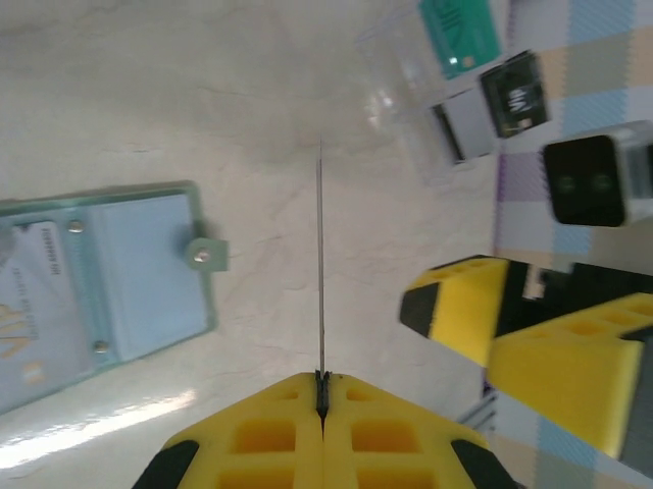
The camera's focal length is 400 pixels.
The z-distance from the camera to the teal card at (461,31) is 38.6 cm.
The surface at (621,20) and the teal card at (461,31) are 43.3 cm apart.
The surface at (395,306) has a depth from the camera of 47.2 cm.
